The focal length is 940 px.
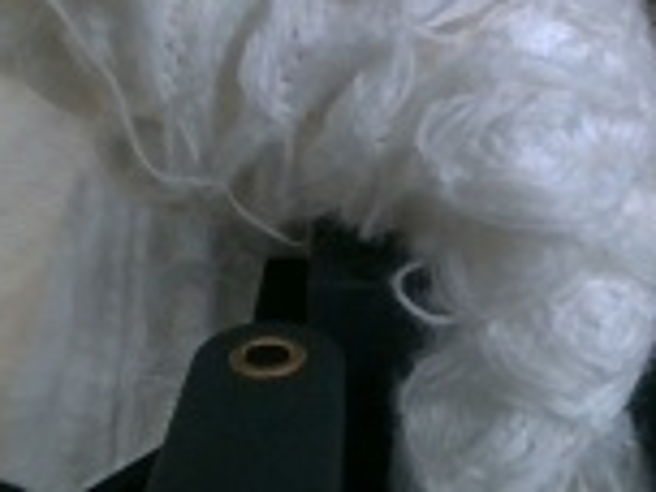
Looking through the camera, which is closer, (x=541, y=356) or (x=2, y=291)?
(x=541, y=356)

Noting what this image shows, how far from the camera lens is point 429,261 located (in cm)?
7.4

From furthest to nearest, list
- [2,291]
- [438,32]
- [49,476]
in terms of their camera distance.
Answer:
[2,291] → [49,476] → [438,32]

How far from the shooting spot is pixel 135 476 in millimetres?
72

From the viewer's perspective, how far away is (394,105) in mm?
67

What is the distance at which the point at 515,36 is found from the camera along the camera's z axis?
6.5 centimetres

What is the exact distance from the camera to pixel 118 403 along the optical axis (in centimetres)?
9.8

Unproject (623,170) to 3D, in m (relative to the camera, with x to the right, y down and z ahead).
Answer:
(0.021, -0.005, 0.066)

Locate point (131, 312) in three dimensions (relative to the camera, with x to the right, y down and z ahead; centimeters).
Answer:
(-2.0, 0.7, 9.9)

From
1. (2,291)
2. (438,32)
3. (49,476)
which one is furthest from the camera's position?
(2,291)

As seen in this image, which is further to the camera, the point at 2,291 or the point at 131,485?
the point at 2,291

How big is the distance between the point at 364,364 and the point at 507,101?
0.089ft

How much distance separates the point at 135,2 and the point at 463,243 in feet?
0.096

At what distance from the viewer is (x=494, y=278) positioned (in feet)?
0.225

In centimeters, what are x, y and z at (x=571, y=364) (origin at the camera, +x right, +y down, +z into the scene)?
(1.8, 0.9, 6.9)

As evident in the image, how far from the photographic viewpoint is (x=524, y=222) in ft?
0.214

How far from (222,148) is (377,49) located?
0.050 ft

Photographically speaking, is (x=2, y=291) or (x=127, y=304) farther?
(x=2, y=291)

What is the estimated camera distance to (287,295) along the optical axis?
86mm

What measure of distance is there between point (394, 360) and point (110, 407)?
3.4cm

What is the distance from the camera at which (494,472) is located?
0.073 meters

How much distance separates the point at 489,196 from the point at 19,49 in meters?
0.037
